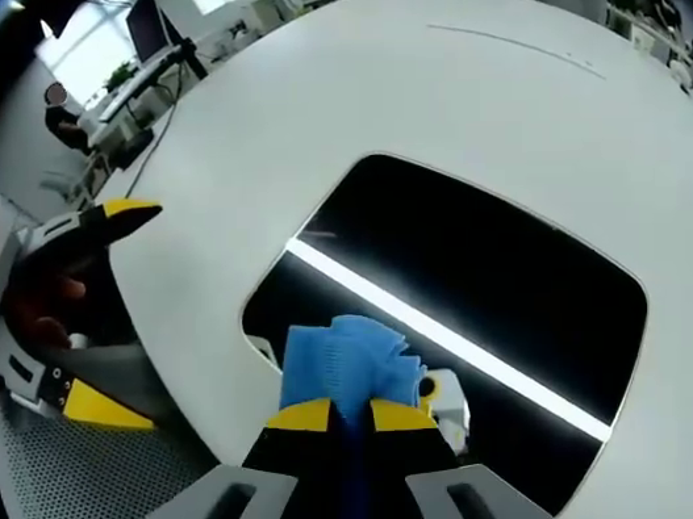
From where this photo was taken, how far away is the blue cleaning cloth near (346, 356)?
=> Estimated at 11.1 cm.
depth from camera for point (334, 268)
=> Close to 16.6 cm.
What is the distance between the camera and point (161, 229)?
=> Point (161, 229) sits about 25.3 cm away.
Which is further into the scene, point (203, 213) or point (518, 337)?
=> The more distant is point (203, 213).
